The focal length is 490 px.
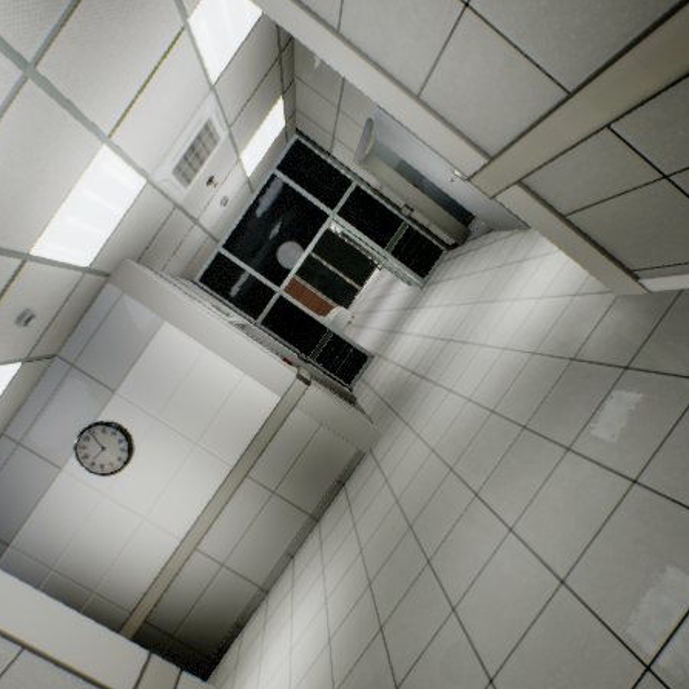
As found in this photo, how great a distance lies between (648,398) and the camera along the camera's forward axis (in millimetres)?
2172

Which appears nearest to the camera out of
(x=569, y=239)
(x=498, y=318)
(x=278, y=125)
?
(x=569, y=239)

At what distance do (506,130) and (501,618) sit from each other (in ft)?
7.19

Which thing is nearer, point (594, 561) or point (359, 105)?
point (594, 561)

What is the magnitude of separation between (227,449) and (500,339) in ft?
10.2

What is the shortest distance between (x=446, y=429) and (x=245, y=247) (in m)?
5.70

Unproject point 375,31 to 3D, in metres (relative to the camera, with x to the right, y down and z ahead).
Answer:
(0.14, -1.39, 2.28)

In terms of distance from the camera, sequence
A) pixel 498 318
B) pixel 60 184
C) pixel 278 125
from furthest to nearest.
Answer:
pixel 278 125
pixel 498 318
pixel 60 184

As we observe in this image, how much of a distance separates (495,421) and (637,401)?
1156mm

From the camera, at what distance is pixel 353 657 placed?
299 centimetres

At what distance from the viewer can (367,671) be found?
276 centimetres

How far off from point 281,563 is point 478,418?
3.21 metres

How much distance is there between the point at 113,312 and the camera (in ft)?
17.1

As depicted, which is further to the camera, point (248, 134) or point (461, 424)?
point (248, 134)

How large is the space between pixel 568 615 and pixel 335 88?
6.03 m

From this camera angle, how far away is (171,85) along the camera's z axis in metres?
3.95

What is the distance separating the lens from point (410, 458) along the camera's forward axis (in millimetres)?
4238

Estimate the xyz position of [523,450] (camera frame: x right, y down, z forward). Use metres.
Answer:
(1.03, 0.62, 2.78)

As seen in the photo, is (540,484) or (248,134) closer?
(540,484)

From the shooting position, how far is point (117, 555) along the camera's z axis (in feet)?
17.5

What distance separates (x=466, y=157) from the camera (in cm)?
267

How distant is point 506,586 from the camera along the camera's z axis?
220cm

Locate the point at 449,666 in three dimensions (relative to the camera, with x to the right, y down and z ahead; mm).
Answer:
(487, 1495, 2196)
